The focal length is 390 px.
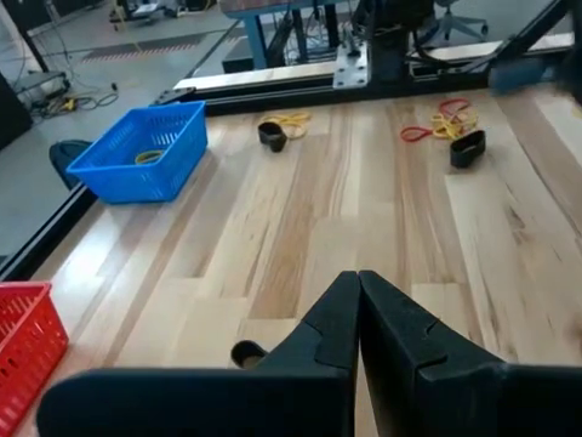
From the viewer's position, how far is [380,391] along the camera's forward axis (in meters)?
0.078

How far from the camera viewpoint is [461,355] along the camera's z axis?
0.193 feet

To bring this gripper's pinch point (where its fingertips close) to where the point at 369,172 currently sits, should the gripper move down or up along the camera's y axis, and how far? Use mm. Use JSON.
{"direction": "up", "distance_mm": 70}

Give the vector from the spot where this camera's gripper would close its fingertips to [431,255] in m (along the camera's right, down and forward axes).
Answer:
(0.097, 0.011, 0.209)

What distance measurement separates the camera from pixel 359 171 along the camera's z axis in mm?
431

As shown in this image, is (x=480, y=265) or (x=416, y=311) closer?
(x=416, y=311)

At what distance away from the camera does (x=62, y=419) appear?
3.8 cm

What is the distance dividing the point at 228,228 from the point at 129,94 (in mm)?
3508

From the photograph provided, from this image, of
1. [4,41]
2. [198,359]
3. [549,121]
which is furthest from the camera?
[4,41]

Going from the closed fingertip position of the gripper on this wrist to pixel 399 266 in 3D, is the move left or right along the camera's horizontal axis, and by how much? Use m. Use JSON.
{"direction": "right", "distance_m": 0.070}

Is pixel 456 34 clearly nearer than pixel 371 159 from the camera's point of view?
No

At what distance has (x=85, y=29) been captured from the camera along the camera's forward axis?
5508 mm

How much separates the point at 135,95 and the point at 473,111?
343.6 cm

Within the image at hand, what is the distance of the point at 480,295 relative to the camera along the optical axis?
0.908 feet

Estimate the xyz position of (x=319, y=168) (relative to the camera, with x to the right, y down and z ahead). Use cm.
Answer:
(3.4, -5.8, 45.3)

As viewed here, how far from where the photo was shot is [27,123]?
130.70 inches

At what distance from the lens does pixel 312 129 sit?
52.9 centimetres

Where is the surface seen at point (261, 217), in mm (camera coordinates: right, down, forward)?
(-29, -1, 403)

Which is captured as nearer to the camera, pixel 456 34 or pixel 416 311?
pixel 416 311

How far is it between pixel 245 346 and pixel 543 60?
0.295m

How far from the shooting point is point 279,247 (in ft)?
1.196

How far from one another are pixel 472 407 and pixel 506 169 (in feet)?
1.316

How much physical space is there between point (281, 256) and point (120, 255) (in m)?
0.168

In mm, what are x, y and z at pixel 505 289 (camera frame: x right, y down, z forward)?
(158, 52, 276)

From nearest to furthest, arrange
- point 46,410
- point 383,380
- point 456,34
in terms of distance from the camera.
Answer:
point 46,410 < point 383,380 < point 456,34

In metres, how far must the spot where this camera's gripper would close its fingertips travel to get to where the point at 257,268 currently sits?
0.246

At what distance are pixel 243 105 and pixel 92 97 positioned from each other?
3.524 m
